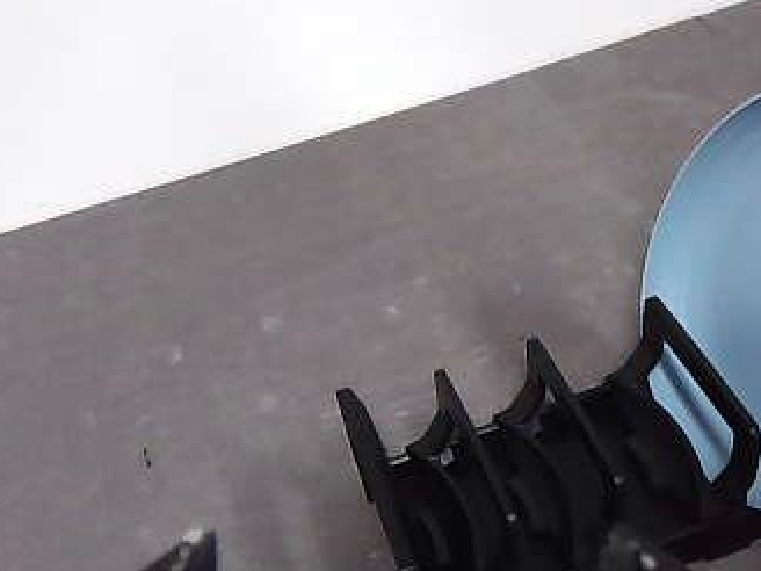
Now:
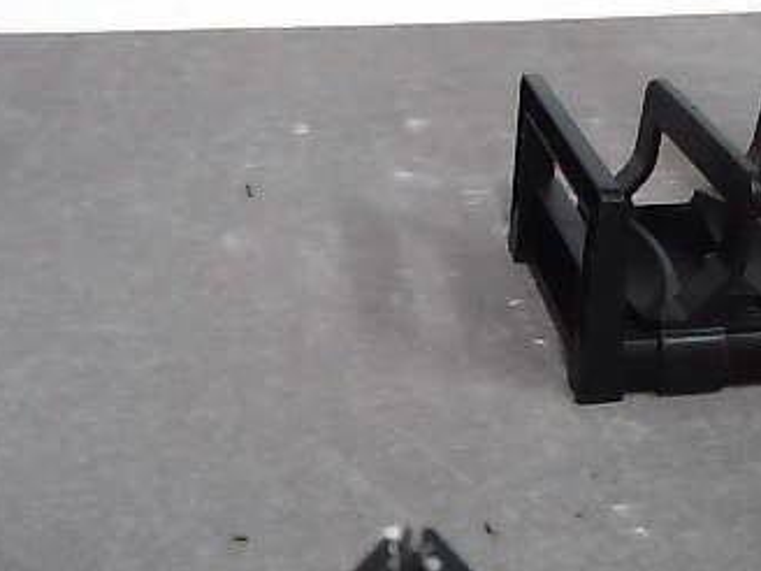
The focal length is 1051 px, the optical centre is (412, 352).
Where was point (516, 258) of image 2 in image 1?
[368, 500]
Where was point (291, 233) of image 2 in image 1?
[190, 508]
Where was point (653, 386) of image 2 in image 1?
out of view
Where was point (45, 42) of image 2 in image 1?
out of view
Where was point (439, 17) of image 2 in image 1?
[271, 140]
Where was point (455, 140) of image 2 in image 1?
[305, 340]
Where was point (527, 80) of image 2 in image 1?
[341, 393]
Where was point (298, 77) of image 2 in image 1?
[160, 276]
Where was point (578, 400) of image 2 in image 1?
out of view
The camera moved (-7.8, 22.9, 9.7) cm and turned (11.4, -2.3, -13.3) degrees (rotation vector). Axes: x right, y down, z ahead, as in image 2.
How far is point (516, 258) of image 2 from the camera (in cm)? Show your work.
Same point in image 1: (368, 500)
Lens distortion: small
Without the rotation = (368, 500) rotated by (-11.4, 2.3, 13.3) degrees = (349, 710)
Disparity in y = 710 - 258 = 452 px
Pixels from centre = 710 - 352 = 358 px
Depth = (focal length * move down - pixels from centre * move ahead) / disparity = (1051 * 22.9 - 358 * 9.7) / 452 = (24067.9 - 3472.6) / 452 = 20595.3 / 452 = 45.6 cm
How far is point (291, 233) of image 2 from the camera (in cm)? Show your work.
Same point in image 1: (190, 508)
Lens distortion: small
Without the rotation = (190, 508) rotated by (-11.4, 2.3, 13.3) degrees = (169, 673)
Disparity in y = 673 - 233 = 440 px
Pixels from centre = 673 - 352 = 321 px
Depth = (focal length * move down - pixels from centre * move ahead) / disparity = (1051 * 22.9 - 321 * 9.7) / 440 = (24067.9 - 3113.7) / 440 = 20954.2 / 440 = 47.6 cm
